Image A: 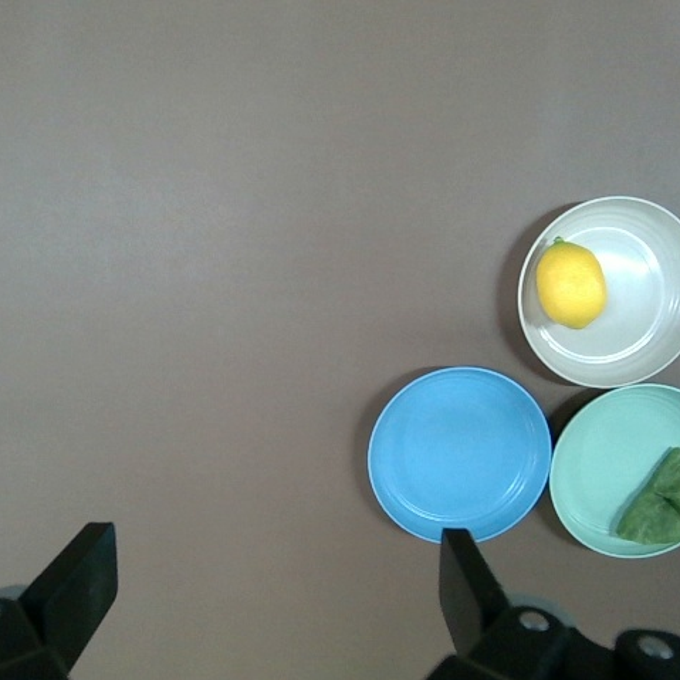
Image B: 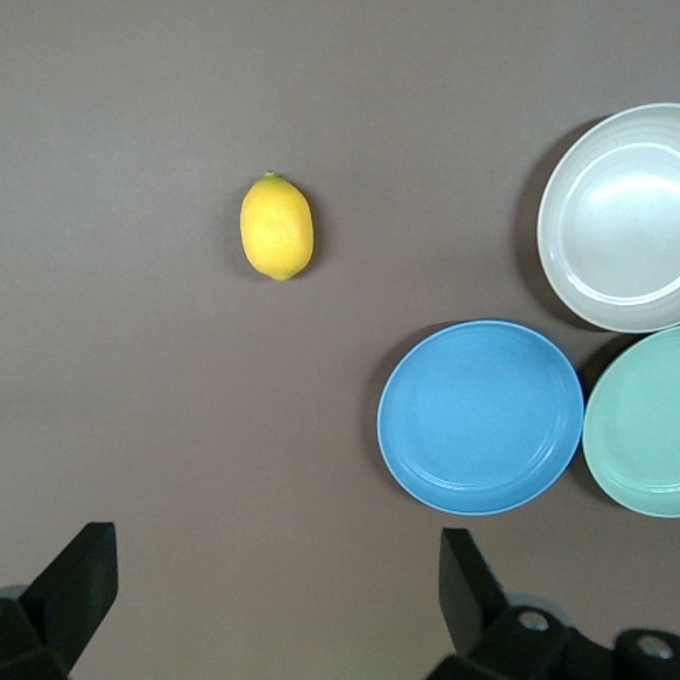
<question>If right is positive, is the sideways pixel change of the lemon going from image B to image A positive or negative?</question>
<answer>Positive.</answer>
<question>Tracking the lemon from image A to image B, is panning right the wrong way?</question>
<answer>Yes.</answer>
